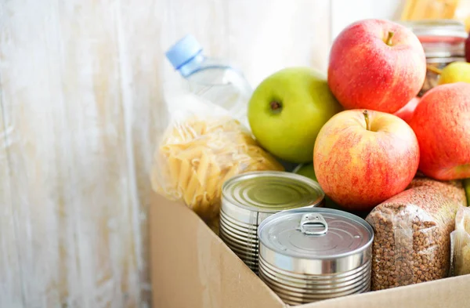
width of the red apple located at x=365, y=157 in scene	79mm
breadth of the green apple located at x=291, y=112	81mm
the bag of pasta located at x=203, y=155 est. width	112mm
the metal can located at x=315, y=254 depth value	474mm
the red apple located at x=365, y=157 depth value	525mm
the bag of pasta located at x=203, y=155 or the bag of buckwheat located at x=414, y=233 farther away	the bag of pasta
